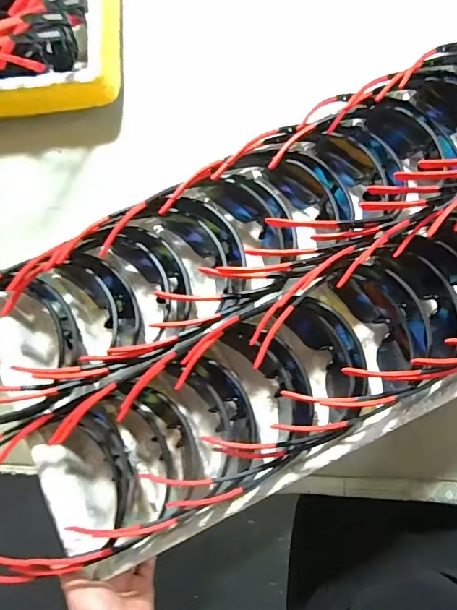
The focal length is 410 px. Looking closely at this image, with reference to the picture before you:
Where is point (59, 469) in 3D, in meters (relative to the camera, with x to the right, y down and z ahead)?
(-0.167, 0.178, 0.464)

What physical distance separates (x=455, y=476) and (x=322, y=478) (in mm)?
154

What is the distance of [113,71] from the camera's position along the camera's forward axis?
0.589 meters

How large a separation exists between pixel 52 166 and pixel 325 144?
1.184ft

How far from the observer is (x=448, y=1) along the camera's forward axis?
537mm

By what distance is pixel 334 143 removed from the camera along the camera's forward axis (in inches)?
19.79

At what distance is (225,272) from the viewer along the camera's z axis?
42.8cm

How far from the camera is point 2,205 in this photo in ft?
2.029

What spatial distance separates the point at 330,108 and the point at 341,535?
2.064ft

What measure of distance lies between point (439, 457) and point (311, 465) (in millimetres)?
167

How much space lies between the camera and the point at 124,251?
0.526 meters

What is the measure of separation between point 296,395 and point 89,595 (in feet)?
0.859

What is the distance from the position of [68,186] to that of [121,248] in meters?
0.148

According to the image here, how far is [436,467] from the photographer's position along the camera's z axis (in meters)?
0.433

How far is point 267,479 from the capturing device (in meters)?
0.402

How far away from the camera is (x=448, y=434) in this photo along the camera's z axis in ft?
1.420

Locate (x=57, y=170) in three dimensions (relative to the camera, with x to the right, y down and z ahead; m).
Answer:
(-0.212, -0.172, 0.610)

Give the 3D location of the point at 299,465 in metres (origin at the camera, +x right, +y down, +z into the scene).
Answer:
(0.077, 0.166, 0.404)
